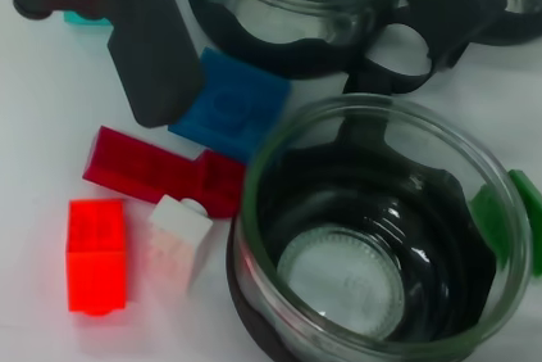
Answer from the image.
Question: Which should a helper touch first if told to work through the objects from left to right in this photo, the red block near x=95, y=254 or the blue block near x=240, y=104?
[a] the red block
[b] the blue block
Answer: a

Question: Were the red block near x=95, y=254 swapped with the blue block near x=240, y=104, would the red block near x=95, y=254 move toward the left side of the frame?
[a] yes
[b] no
Answer: b

